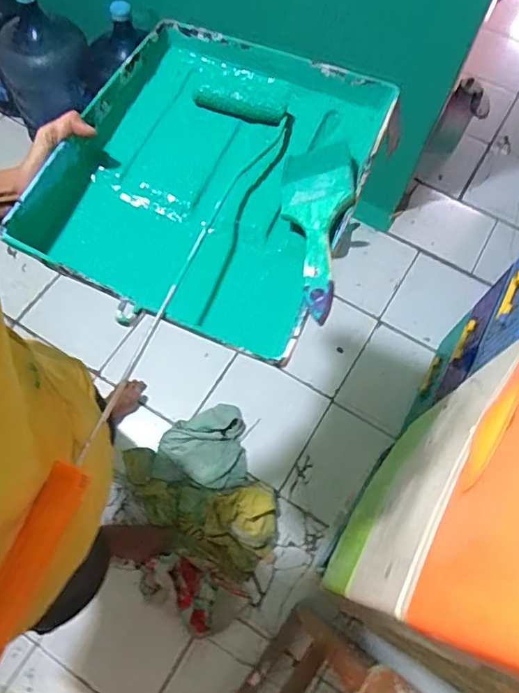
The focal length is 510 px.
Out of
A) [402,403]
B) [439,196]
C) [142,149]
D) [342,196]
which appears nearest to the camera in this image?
[342,196]

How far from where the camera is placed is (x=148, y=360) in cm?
148.2

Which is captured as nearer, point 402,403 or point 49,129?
point 49,129

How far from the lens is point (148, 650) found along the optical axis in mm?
1213

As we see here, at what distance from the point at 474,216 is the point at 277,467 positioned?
1193mm

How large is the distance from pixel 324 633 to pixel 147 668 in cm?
42.8

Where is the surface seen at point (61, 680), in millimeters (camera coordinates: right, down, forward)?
(-468, 786, 1181)

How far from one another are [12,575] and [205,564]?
3.315 feet

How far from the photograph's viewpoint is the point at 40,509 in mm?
357

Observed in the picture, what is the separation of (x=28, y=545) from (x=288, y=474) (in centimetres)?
109.2

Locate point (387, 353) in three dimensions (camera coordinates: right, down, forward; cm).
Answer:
(38.6, 2.2, 156.3)

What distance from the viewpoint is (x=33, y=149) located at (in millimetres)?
497

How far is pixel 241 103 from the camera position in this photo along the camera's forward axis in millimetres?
568

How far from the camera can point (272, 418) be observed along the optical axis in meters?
1.452

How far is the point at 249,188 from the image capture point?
54.1cm

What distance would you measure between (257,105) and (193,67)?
10.3cm

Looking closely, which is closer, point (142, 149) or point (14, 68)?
point (142, 149)

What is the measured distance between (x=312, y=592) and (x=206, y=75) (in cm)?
117.6

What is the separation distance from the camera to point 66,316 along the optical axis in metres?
1.405

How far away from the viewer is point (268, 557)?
1317 millimetres

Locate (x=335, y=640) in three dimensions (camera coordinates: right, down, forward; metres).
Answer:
(0.180, 0.695, 1.213)

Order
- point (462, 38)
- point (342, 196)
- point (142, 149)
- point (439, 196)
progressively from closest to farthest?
1. point (342, 196)
2. point (142, 149)
3. point (462, 38)
4. point (439, 196)

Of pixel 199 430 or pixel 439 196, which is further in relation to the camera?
pixel 439 196
